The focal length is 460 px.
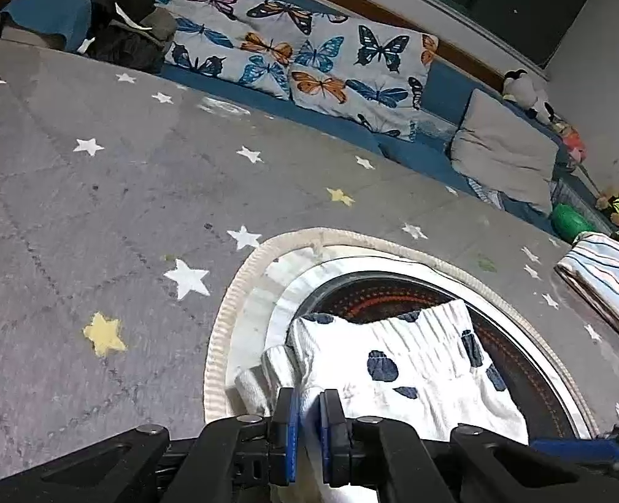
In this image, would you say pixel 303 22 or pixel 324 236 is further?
pixel 303 22

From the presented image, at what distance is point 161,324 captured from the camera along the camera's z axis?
0.213 m

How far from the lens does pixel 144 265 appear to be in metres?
0.238

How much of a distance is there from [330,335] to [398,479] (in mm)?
114

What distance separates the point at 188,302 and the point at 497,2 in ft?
10.635

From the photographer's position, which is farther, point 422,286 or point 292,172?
point 292,172

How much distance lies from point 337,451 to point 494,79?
109.86 inches

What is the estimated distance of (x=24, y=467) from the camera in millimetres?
129

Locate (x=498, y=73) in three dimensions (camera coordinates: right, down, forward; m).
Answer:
(1.141, -1.104, 2.467)

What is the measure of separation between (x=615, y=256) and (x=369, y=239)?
47.5cm

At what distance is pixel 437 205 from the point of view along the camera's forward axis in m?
0.500

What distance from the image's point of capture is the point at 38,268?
7.97 inches

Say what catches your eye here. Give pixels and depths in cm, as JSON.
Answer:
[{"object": "spotted cloth", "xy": [403, 367], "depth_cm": 19.4}]

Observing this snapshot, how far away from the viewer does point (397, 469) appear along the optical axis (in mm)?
78

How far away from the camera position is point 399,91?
187.4cm

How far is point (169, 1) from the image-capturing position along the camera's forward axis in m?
1.530

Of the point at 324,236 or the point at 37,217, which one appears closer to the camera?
the point at 37,217

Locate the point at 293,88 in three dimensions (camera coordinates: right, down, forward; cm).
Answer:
(-6.1, -63.5, 169.4)
